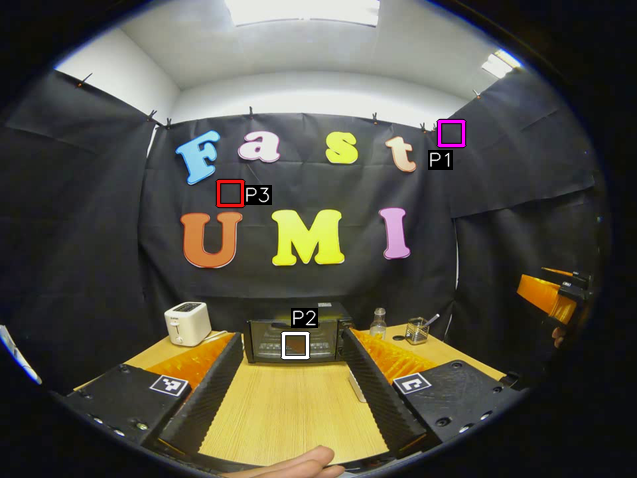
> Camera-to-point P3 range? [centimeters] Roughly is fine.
90 cm
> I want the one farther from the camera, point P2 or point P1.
point P1
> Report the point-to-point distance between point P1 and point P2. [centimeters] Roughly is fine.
152 cm
